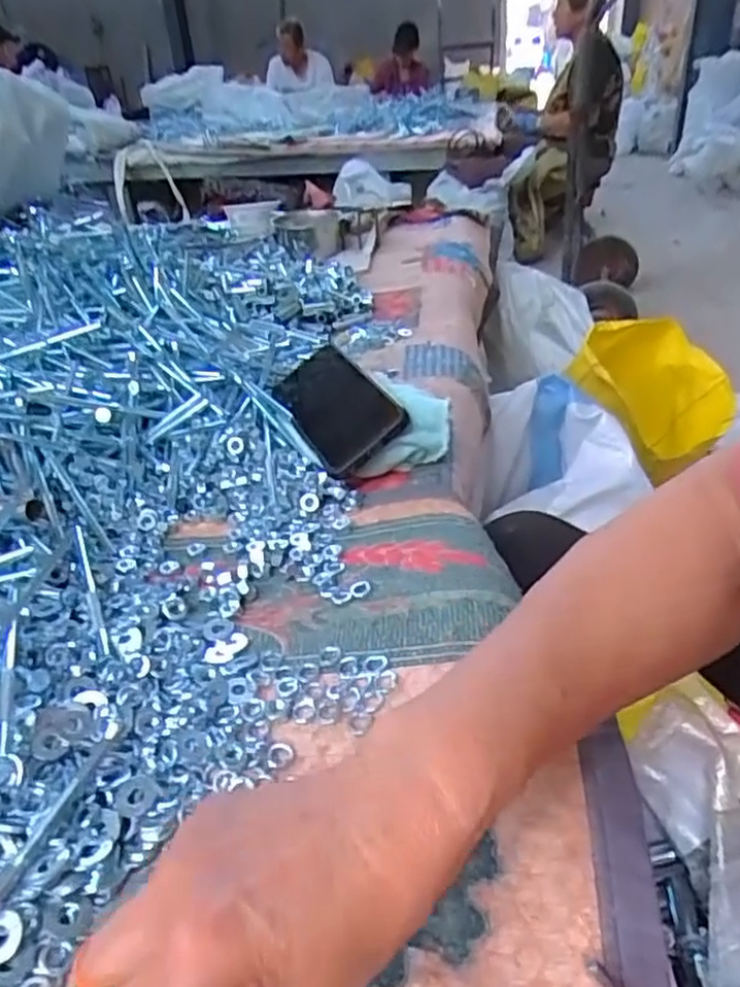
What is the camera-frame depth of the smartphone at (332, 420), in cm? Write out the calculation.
Opposite edges: (301, 363), (377, 451)
Physical size across the view ≈ 9.8 cm
Size in the image = √((377 - 301)² + (451 - 363)²) = 116 px
Focal length ≈ 710 px
Depth = focal length × physical size / size in the image = 710 × 9.8 / 116 = 60.0 cm
